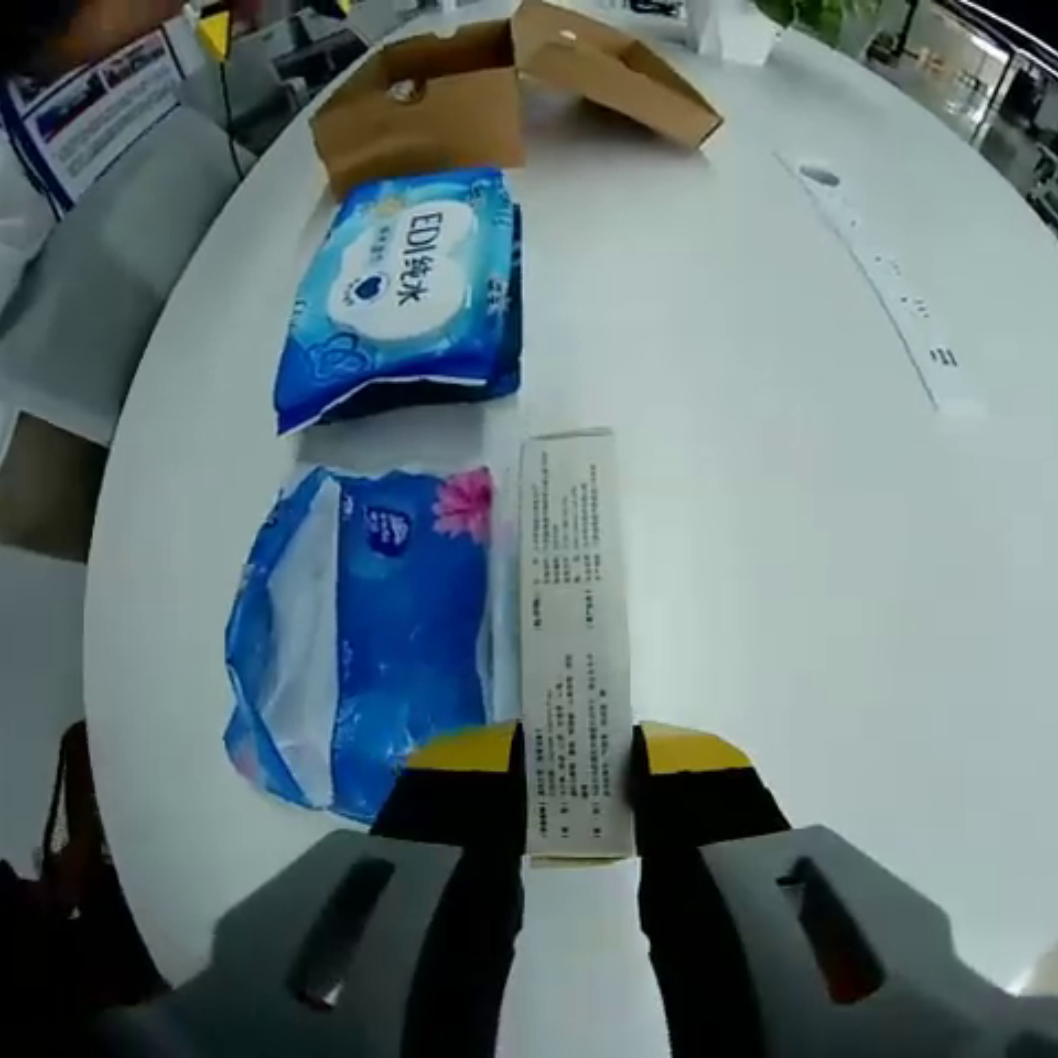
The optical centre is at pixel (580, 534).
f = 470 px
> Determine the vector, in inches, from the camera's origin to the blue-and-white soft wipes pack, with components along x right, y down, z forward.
(-3.3, -4.3, 7.4)
